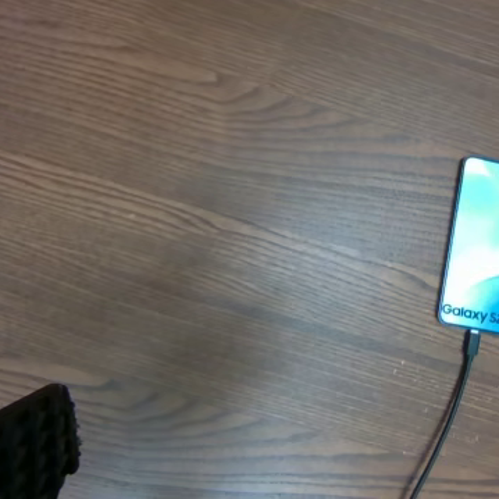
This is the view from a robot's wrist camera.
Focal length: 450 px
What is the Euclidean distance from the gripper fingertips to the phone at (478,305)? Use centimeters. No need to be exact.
Something like 36 centimeters.

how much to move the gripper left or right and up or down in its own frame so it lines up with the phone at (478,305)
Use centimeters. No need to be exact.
You'd move 17 centimeters right and 15 centimeters down.

